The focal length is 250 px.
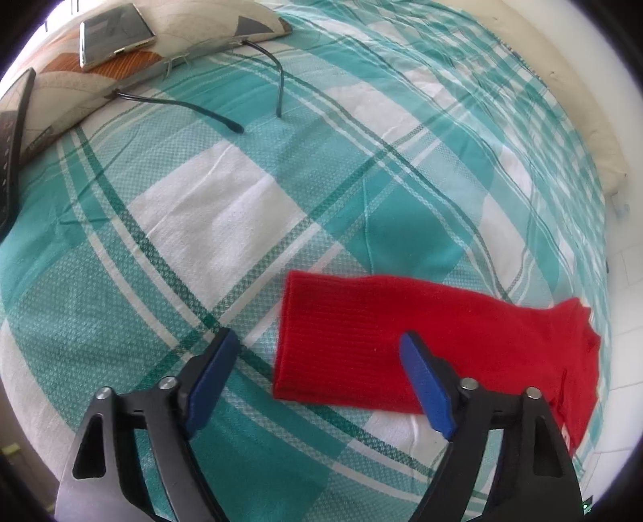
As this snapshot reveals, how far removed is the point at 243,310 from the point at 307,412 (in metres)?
0.06

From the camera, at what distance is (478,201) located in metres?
0.19

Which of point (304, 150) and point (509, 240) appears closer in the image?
point (304, 150)

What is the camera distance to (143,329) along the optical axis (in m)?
0.09

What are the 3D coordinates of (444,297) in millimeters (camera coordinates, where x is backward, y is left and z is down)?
(-142, -80, 20)

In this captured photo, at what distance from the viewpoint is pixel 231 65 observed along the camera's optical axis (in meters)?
0.16

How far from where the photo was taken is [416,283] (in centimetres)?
14.1

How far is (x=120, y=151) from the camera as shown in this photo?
106 mm

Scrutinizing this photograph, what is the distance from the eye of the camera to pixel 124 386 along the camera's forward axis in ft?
0.23

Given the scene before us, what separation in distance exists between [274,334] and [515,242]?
0.813ft

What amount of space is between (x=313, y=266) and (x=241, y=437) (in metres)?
0.09

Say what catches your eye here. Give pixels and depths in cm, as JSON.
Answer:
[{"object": "red sweater", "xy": [361, 335], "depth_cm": 12.0}]

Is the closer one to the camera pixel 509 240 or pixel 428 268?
pixel 428 268

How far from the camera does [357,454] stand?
0.320ft

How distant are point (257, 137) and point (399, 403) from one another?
0.18 m

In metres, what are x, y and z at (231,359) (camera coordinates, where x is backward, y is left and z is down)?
(-0.094, 0.036, 0.039)

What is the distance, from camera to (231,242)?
115mm

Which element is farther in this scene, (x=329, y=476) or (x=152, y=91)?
(x=152, y=91)
